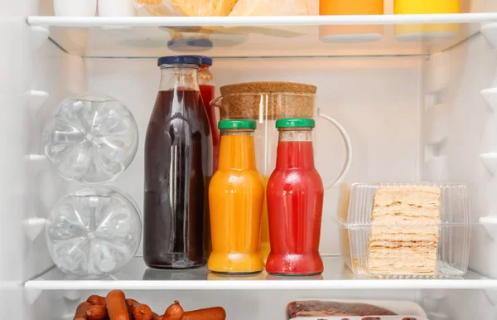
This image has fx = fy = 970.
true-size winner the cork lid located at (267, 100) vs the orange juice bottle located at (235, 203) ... The orange juice bottle
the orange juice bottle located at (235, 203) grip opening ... 2.5 inches
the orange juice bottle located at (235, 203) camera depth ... 46.0 inches
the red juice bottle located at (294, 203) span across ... 2.6 inches
